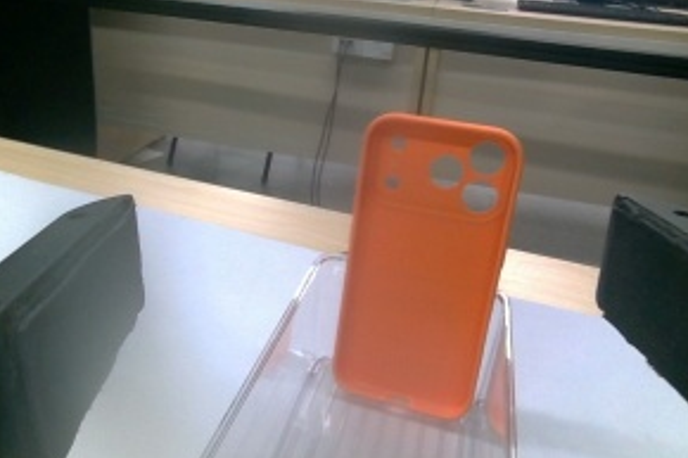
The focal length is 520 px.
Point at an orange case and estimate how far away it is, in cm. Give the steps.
Position in the image: (437, 183)
Edges: (349, 252), (496, 277)
Apparent size = sqrt((496 - 349)^2 + (277 - 252)^2) = 149 px
True size: about 7.4 cm
Depth = focal length * true size / apparent size = 520 * 7.4 / 149 = 25.8 cm
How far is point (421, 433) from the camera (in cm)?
26.3
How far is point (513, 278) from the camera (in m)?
0.426
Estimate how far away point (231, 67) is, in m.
1.518
